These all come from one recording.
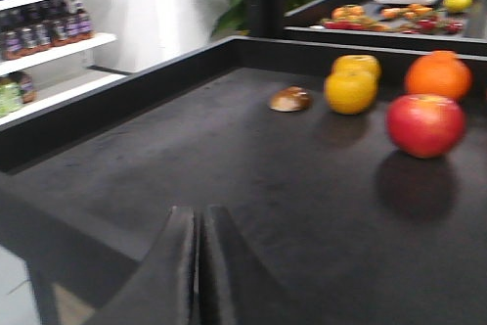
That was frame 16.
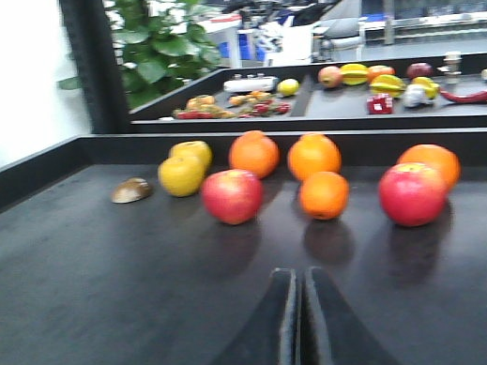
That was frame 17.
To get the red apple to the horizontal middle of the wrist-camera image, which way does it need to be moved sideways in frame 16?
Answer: left
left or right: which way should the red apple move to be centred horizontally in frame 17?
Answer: left
